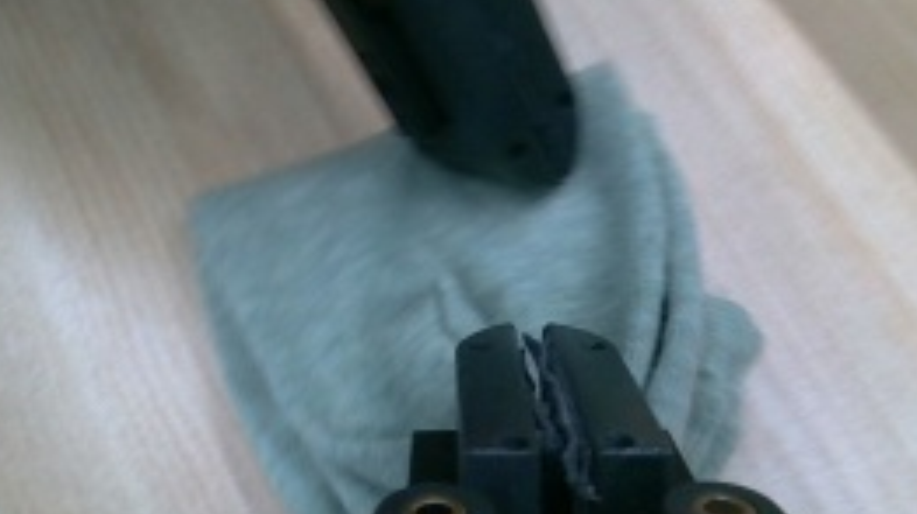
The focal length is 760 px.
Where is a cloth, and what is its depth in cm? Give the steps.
Pixel: (369, 253)
Endpoints: (234, 401), (699, 257)
Size in pixels = sqrt((699 - 234)^2 + (401 - 257)^2) = 487 px
True size ≈ 7.9 cm
Depth = focal length * true size / size in pixels = 760 * 7.9 / 487 = 12.3 cm
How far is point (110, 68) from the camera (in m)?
0.152
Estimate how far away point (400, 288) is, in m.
0.116
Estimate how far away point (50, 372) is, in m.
0.134
